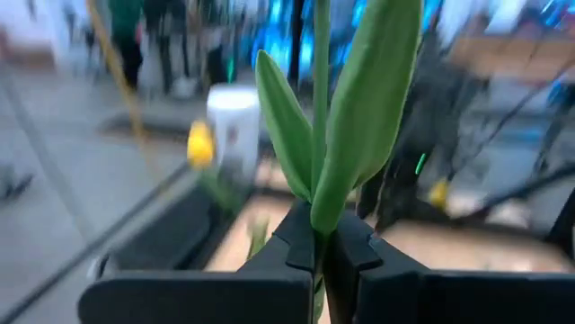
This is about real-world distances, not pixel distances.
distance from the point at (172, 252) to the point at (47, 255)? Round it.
4 feet.

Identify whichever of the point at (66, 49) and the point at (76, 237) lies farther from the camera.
The point at (66, 49).

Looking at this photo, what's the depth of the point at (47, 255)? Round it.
6 feet.

